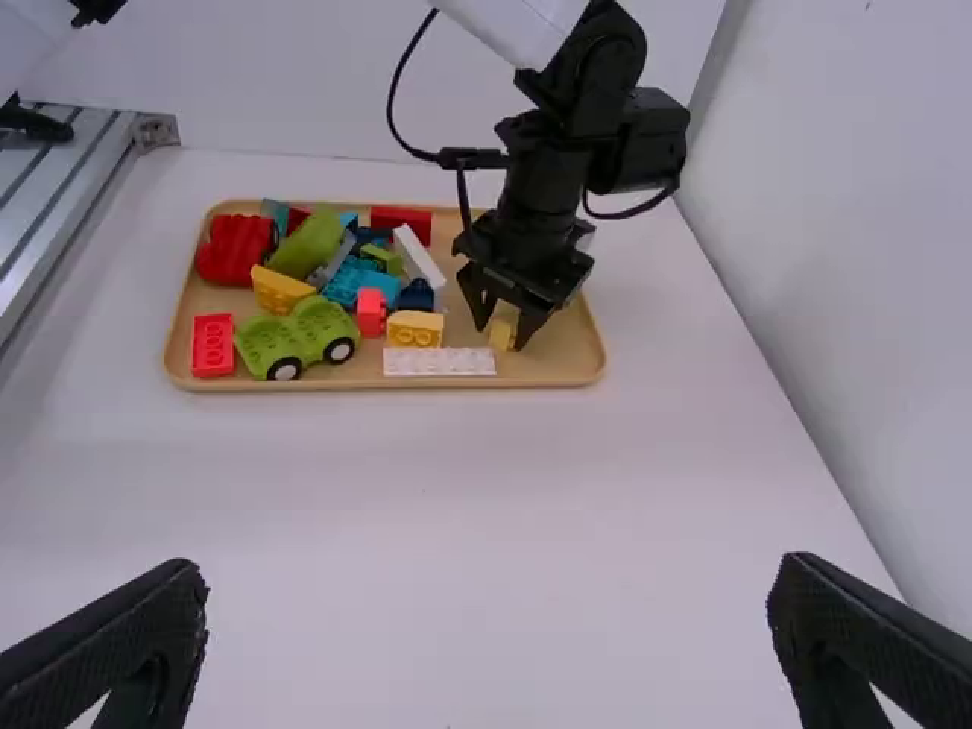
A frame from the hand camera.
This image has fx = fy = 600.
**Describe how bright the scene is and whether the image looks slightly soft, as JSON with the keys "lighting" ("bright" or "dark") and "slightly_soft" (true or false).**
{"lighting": "bright", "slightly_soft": true}

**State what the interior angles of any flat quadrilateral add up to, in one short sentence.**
The interior angles of any flat quadrilateral add up to 360 degrees.

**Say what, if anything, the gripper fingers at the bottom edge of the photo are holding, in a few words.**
Nothing; they're open and empty.

**Please say if the yellow brick at (413, 328) is on the left or right of the tool.**
left

**Distance of the white plate at (438, 363) from the gripper fingertips in mm?**
420

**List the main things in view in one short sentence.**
A tan tray of colourful toy bricks, a black and white robot arm, two dark gripper fingers, and a metal rail sit on or around a white table.

